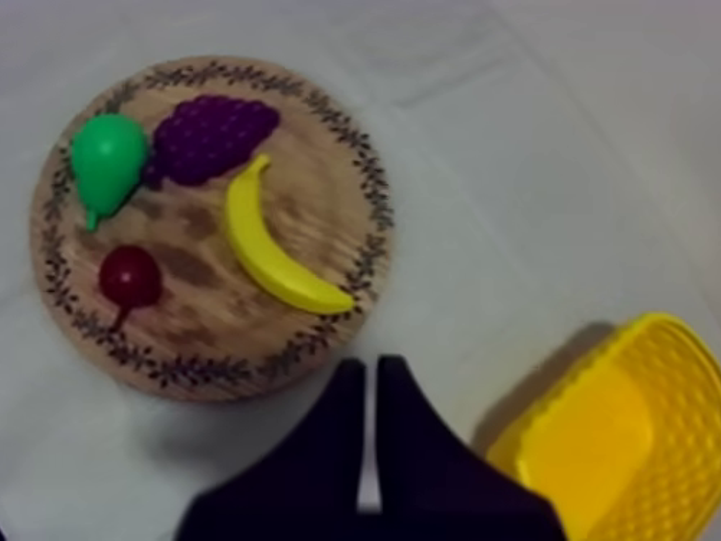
Question: Is it the case that the spot at pixel (331,30) lies farther from the camera than the spot at pixel (123,371)?
Answer: Yep

Question: If I'm looking through this camera, how far away is the spot at pixel (183,464) (mm)? A rough figure will do.
Answer: Its depth is about 383 mm.

Question: Which of the spot at pixel (654,226) and the spot at pixel (138,225) is at the greater distance from the camera?
Answer: The spot at pixel (654,226).

Question: distance from camera to the spot at pixel (455,171) (mm)? A rough figure will do.
Answer: Depth: 505 mm.

